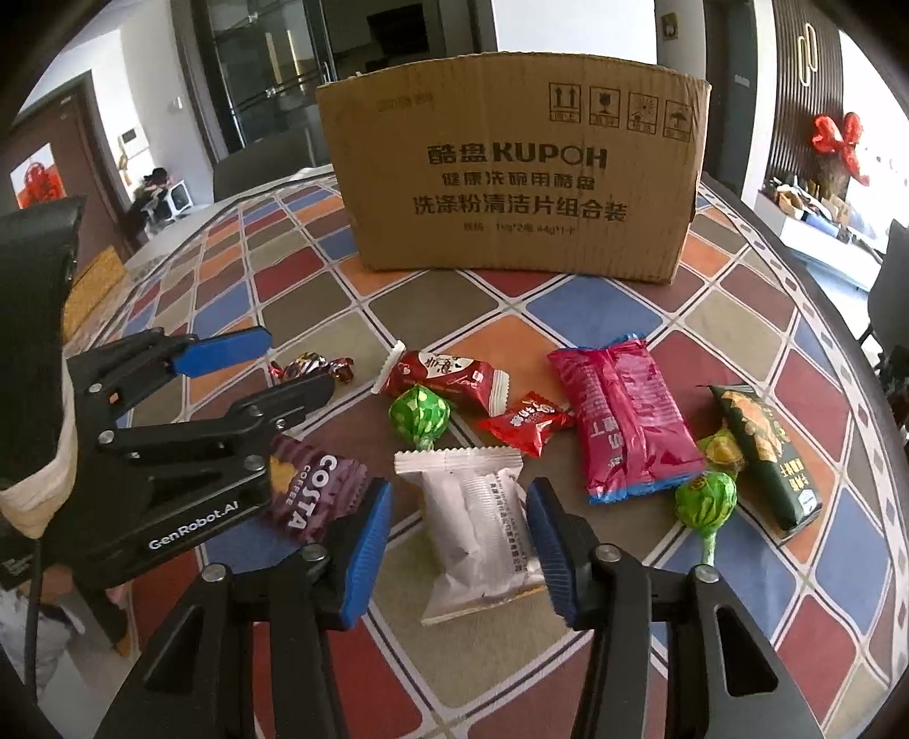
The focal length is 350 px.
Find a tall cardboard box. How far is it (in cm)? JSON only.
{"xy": [511, 170], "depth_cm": 17.0}
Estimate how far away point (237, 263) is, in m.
0.33
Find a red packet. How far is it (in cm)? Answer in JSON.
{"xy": [443, 374], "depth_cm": 15.6}
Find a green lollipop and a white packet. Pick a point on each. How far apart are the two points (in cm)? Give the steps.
Green lollipop: at (420, 414), depth ≈ 14.1 cm
White packet: at (477, 528), depth ≈ 10.3 cm
Gap across the image ≈ 3.9 cm
Depth gap = 14.1 - 10.3 = 3.8 cm
Total distance = √(gap across the image² + depth gap²) = √(3.9² + 3.8²) = 5.4 cm
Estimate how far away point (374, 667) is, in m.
0.10
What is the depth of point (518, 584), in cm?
9.5
